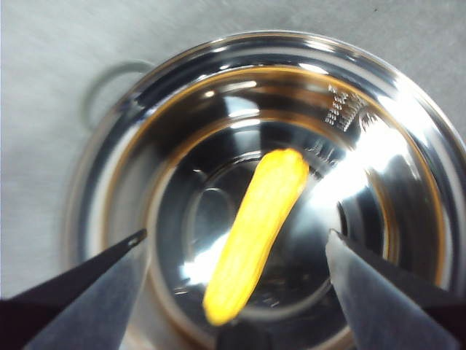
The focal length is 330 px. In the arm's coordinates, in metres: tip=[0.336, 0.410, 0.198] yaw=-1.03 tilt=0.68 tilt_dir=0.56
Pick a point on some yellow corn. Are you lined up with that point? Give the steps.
Yellow corn: pixel (258, 225)
Where the gripper would land, going straight down: (238, 254)
Gap right in the image ≈ 0.014 m
Gap up in the image ≈ 0.020 m
Image right, in the arm's axes = (cos(yaw), sin(yaw)) = (cos(-1.03), sin(-1.03)) = (0.515, -0.857)
Image up, in the arm's axes = (-sin(yaw), cos(yaw)) = (0.857, 0.515)
Move = gap right × image right + gap up × image up = 0.014 × (0.515, -0.857) + 0.020 × (0.857, 0.515) = (0.024, -0.002) m
Goal = tip + move = (0.336, 0.410) + (0.024, -0.002) = (0.360, 0.408) m
Length of the move = √(0.024² + (-0.002)²) = 0.024 m
Lined up (within 0.02 m)? 0.024 ≥ 0.02, so no
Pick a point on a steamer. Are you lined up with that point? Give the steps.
Steamer: pixel (94, 183)
Where the gripper would land, going straight down: (238, 254)
Gap right in the image ≈ -0.086 m
Gap up in the image ≈ 0.038 m
Image right, in the arm's axes = (cos(yaw), sin(yaw)) = (cos(-1.03), sin(-1.03)) = (0.515, -0.857)
Image up, in the arm's axes = (-sin(yaw), cos(yaw)) = (0.857, 0.515)
Move = gap right × image right + gap up × image up = -0.086 × (0.515, -0.857) + 0.038 × (0.857, 0.515) = (-0.012, 0.093) m
Goal = tip + move = (0.336, 0.410) + (-0.012, 0.093) = (0.324, 0.503) m
Length of the move = √((-0.012)² + 0.093²) = 0.094 m
Lined up (within 0.02 m)? 0.094 ≥ 0.02, so no
